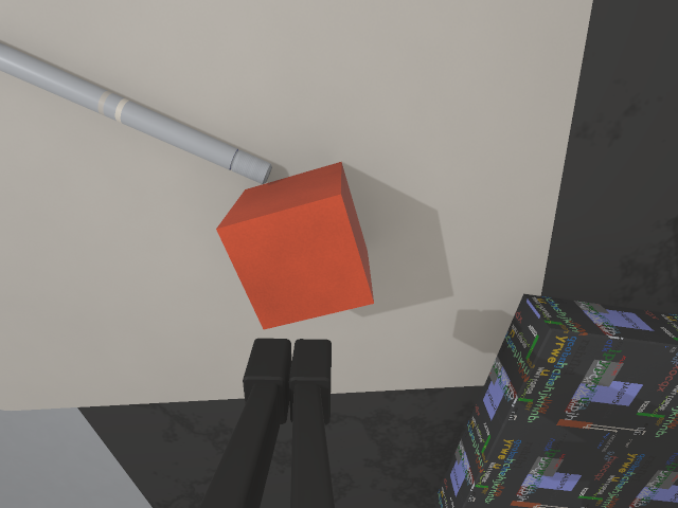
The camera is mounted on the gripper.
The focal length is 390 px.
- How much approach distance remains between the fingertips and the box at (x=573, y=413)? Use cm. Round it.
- Counting only the direction the gripper points, the box at (x=573, y=413) is ahead of the jaw tips by 5 cm.
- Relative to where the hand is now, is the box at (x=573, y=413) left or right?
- Compared with the jaws, the box at (x=573, y=413) is off to the right.
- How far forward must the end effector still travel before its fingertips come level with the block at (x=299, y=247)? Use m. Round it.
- Depth-wise, along the approach, the block at (x=299, y=247) lies in front of the fingers by 0.04 m.
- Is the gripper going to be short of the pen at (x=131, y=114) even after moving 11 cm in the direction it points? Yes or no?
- No.
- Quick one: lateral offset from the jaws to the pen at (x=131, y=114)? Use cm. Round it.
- With respect to the gripper tips, the lateral displacement of the pen at (x=131, y=114) is 6 cm to the left.
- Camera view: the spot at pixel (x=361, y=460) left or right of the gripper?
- Measured against the claw, the spot at pixel (x=361, y=460) lies right.
